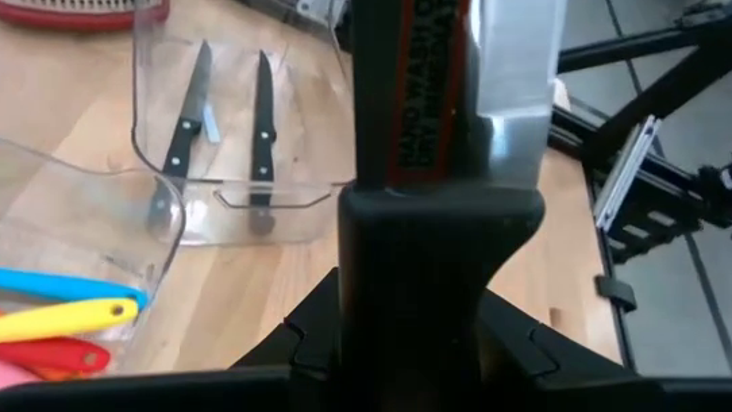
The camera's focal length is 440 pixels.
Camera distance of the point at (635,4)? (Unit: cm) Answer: 385 centimetres
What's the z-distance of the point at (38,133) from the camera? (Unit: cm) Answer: 33 centimetres
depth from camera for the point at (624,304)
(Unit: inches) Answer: 20 inches
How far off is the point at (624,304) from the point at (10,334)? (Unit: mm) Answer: 556 millimetres
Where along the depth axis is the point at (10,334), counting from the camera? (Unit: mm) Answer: 226 millimetres
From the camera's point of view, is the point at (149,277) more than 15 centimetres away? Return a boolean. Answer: True
